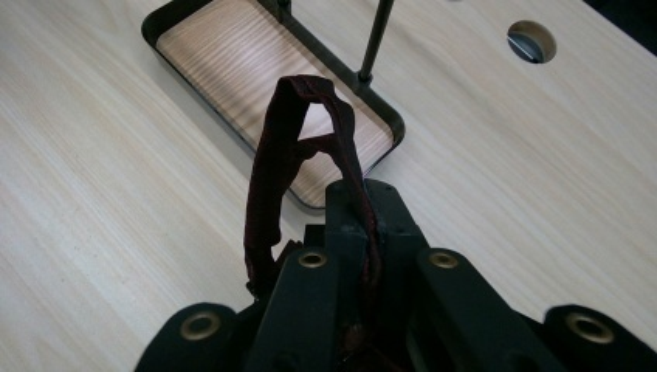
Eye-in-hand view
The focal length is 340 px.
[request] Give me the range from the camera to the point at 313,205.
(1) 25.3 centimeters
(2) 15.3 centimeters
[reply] (1) 25.3 centimeters
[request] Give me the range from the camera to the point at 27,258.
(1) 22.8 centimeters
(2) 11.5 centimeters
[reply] (1) 22.8 centimeters
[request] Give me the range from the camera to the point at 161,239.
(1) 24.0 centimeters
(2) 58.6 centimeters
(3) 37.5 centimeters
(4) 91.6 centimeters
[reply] (1) 24.0 centimeters
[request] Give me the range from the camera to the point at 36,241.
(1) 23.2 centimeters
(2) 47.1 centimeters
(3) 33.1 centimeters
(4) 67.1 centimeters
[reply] (1) 23.2 centimeters
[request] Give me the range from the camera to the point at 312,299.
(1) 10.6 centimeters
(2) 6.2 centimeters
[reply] (2) 6.2 centimeters
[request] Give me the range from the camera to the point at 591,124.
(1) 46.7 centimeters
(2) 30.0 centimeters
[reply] (2) 30.0 centimeters
